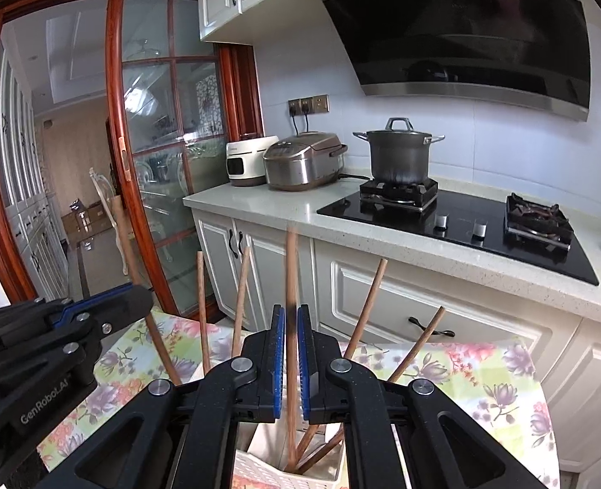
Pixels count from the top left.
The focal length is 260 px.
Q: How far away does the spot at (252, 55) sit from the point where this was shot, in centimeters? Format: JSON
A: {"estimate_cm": 127.0}
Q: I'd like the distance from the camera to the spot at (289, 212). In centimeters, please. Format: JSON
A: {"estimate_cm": 80.3}
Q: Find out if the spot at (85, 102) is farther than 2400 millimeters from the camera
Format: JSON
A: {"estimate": true}
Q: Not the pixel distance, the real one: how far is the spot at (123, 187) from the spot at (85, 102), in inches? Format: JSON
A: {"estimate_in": 180.9}
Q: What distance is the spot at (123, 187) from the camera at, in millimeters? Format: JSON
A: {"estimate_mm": 1042}
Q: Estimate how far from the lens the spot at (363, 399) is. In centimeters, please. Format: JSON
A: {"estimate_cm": 6.3}
